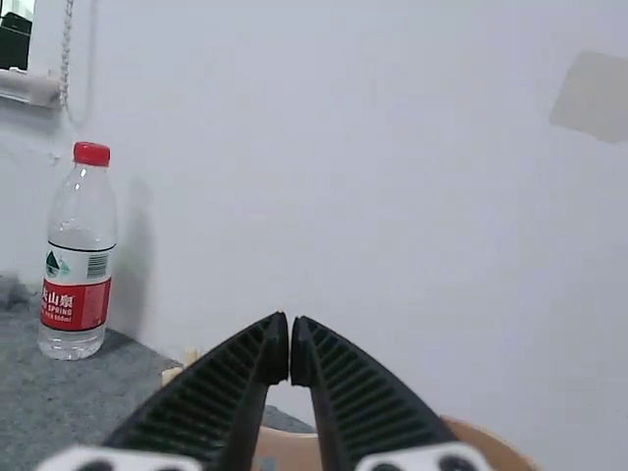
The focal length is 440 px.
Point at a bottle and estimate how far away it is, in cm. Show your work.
Location: (78, 255)
Edges: (70, 359), (90, 142)
Size in pixels = √((90 − 70)² + (359 − 142)²) = 218 px
Actual size ≈ 22.3 cm
Distance from the camera = focal length × actual size / size in pixels = 440 × 22.3 / 218 = 45.0 cm
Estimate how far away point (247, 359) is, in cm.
10.7
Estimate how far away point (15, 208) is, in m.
0.609
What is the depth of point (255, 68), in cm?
45.8
